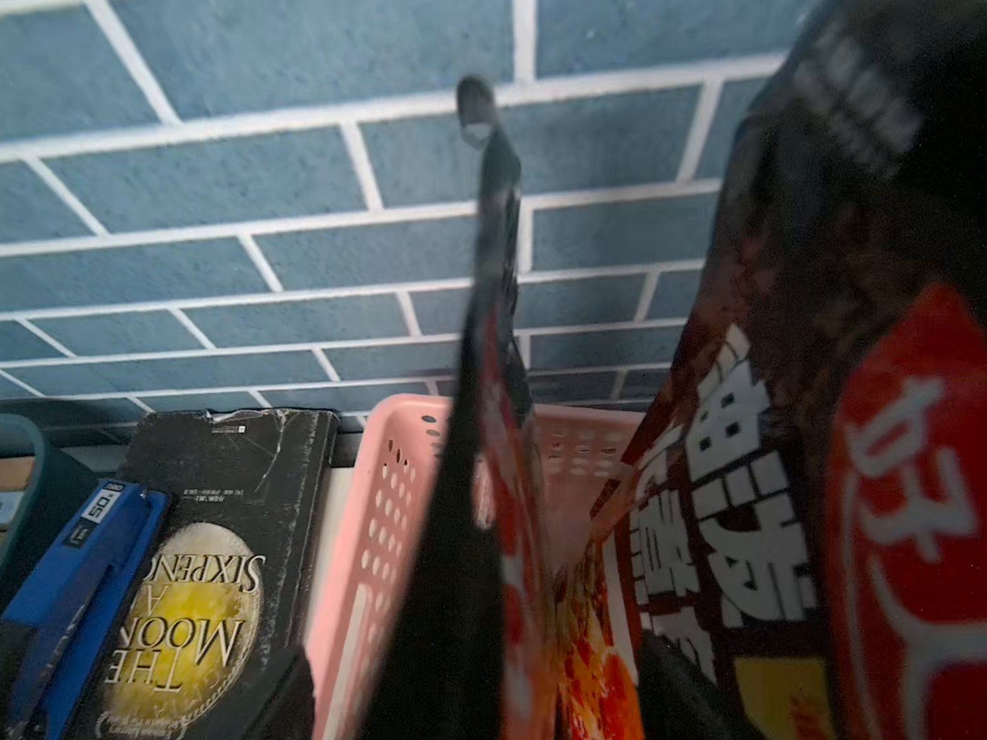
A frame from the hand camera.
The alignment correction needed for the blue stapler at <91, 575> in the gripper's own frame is 21.7 centimeters to the left and 11.4 centimeters down.
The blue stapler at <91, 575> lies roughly 27.7 centimeters from the fingertips.
